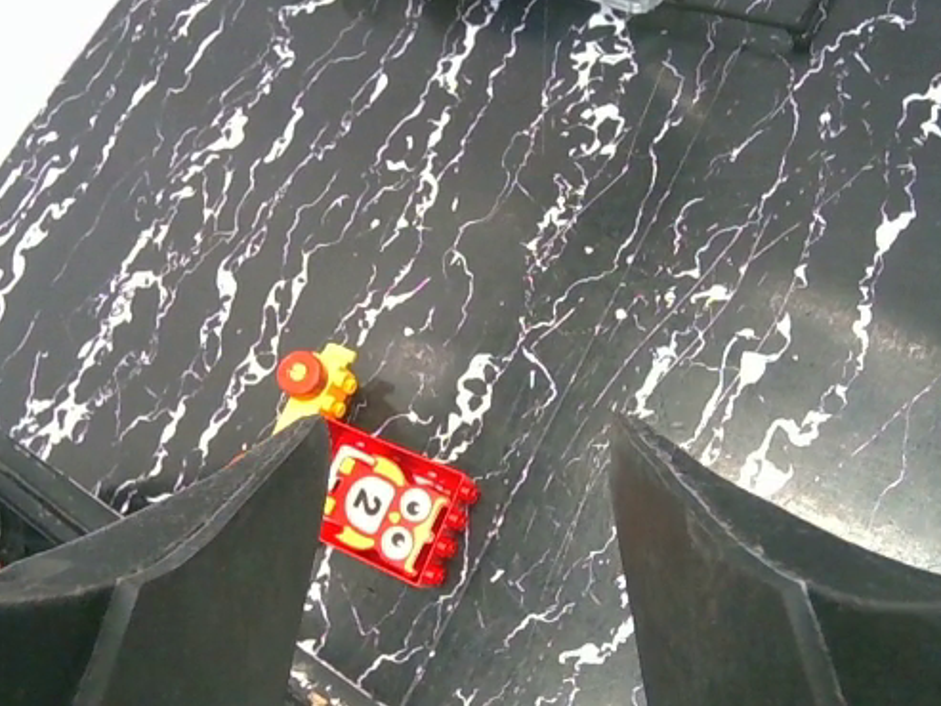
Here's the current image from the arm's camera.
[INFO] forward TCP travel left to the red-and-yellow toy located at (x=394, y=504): 12 centimetres
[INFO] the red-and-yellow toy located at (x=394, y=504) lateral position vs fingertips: 4 centimetres left
